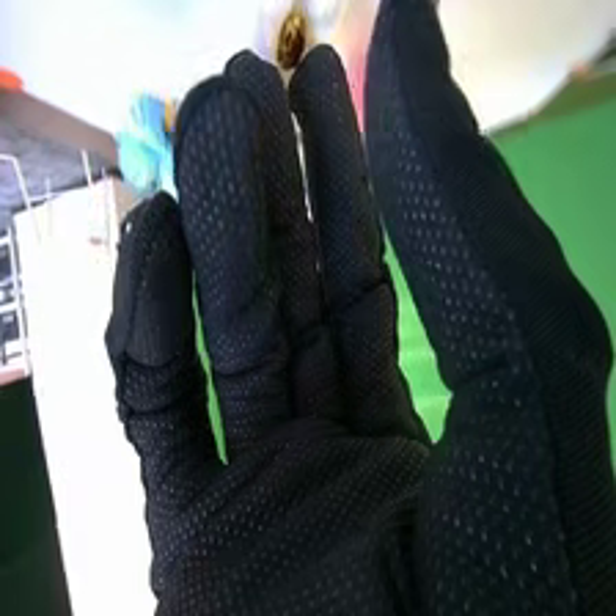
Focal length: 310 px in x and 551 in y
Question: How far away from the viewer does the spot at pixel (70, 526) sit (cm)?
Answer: 239.6 cm

